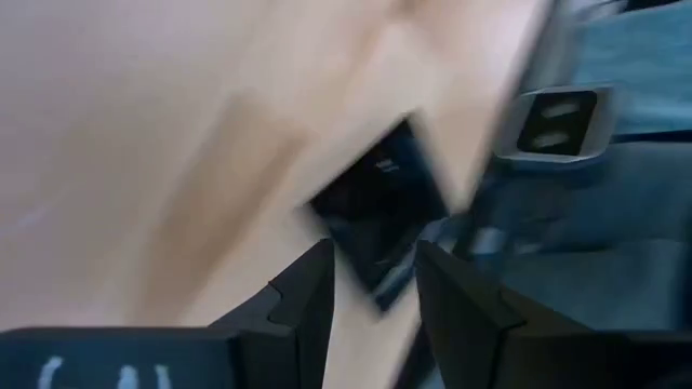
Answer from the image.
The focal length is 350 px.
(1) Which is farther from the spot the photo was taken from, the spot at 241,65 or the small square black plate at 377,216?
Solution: the small square black plate at 377,216
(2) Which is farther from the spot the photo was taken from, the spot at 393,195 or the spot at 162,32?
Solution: the spot at 393,195
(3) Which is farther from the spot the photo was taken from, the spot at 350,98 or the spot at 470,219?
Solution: the spot at 470,219
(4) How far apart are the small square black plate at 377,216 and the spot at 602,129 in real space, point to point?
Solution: about 11.6 centimetres
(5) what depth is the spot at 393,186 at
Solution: about 15.9 centimetres
